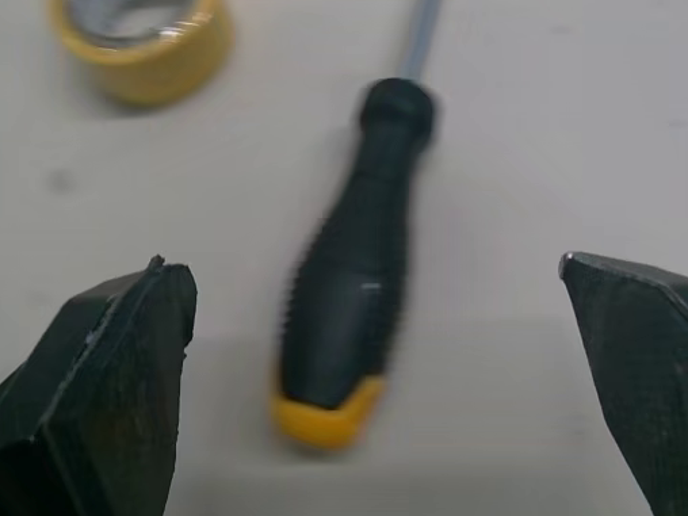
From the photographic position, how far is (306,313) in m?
0.105

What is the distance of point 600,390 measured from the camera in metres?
0.086

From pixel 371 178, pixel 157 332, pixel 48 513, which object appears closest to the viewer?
pixel 48 513

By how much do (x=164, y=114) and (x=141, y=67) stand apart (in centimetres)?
1.3

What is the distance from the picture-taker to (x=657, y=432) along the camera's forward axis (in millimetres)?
71

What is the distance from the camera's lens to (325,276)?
107 mm

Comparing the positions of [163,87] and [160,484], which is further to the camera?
[163,87]

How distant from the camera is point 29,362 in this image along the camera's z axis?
6.0cm

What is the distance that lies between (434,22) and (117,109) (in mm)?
87

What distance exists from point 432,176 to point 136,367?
0.085 meters

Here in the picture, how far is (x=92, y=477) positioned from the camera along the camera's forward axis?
0.058 m

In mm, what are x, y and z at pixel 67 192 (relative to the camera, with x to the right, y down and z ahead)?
(-70, -16, 131)

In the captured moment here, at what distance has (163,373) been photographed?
0.264 ft

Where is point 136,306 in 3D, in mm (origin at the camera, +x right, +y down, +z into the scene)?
(-27, 6, 67)

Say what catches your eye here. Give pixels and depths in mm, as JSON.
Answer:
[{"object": "loose screwdriver", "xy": [344, 316], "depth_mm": 104}]

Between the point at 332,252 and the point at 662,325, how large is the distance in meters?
0.061

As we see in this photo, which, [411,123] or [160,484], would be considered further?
[411,123]

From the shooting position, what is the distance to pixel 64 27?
136 mm
